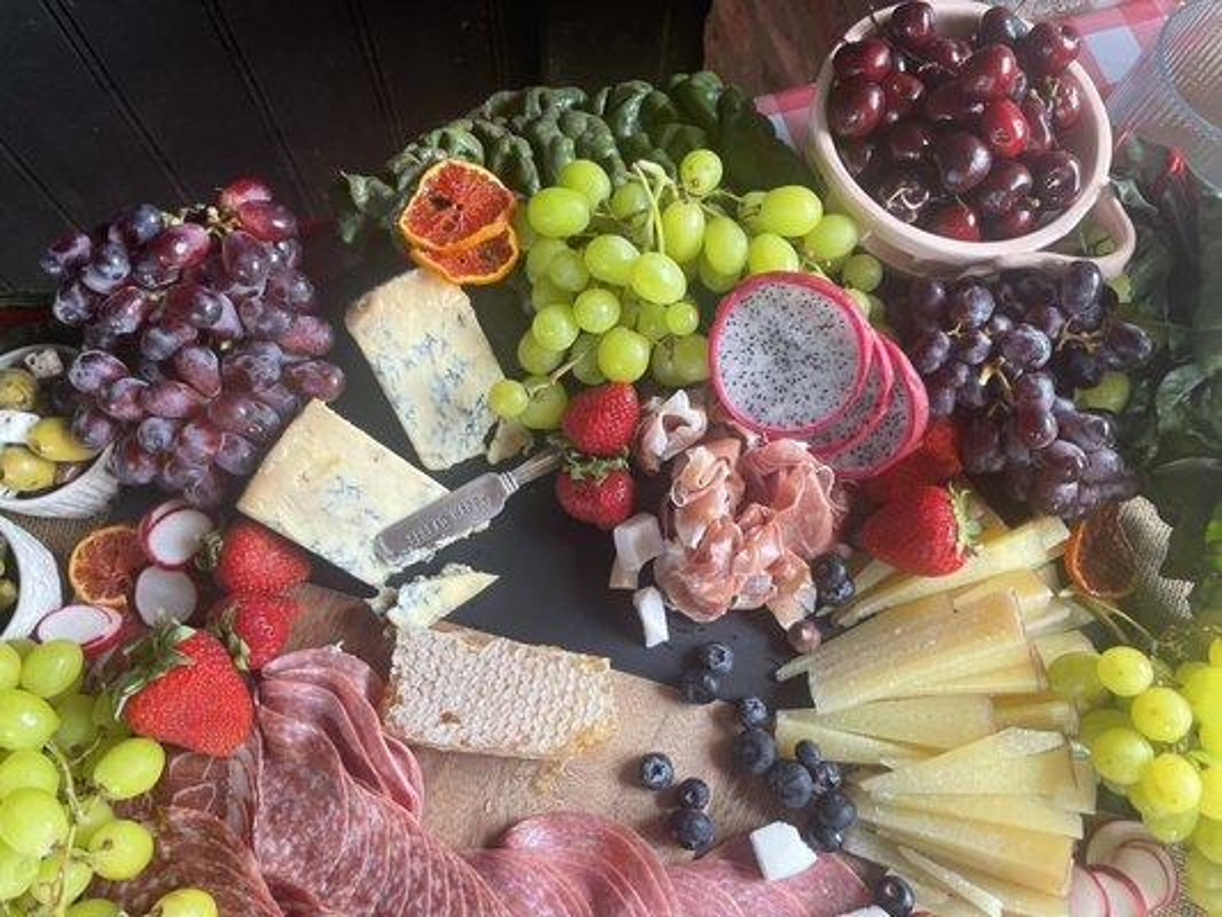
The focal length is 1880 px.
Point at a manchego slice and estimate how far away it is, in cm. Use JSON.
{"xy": [915, 720], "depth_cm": 84.8}
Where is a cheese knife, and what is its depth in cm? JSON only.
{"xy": [459, 510], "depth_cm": 86.4}
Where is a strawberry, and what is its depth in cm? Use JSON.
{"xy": [186, 693], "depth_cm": 78.6}
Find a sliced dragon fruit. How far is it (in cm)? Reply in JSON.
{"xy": [789, 354], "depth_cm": 84.7}
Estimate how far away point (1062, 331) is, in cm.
83.7
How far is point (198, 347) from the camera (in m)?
0.81
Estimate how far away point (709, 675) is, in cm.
85.7
